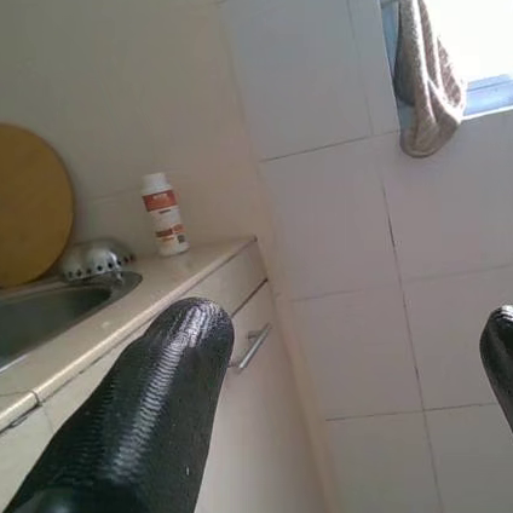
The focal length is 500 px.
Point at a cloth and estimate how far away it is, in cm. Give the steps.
Location: (427, 84)
Edge pixels: (430, 11), (430, 154)
Size in the image = 154 - 11 = 143 px
Real size ≈ 21.5 cm
Depth = focal length * real size / size in the image = 500 * 21.5 / 143 = 75.2 cm
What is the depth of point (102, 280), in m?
0.73
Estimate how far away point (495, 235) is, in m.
0.78
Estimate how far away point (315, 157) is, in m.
0.79
